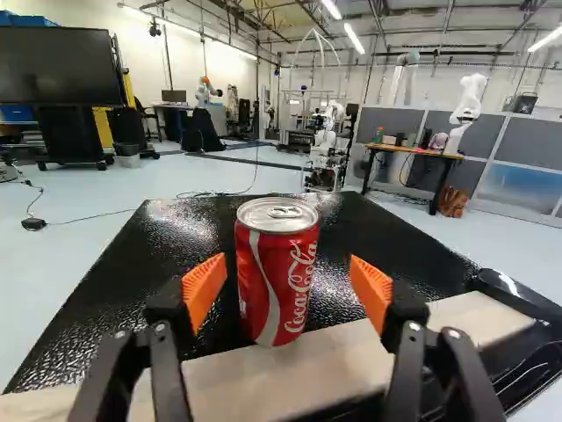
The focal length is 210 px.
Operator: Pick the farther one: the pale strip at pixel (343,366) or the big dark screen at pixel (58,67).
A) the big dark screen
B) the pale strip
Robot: A
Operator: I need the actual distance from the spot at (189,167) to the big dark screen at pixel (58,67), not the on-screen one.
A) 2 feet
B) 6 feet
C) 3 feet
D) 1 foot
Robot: B
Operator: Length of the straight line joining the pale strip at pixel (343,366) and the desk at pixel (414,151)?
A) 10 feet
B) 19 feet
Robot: A
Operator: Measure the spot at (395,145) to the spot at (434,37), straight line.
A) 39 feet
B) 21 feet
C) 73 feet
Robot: B
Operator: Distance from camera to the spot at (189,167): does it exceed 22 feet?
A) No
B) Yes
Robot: A
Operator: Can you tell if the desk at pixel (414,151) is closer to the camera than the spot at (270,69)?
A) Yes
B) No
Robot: A
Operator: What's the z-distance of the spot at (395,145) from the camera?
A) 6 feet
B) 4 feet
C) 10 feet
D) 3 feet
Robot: C
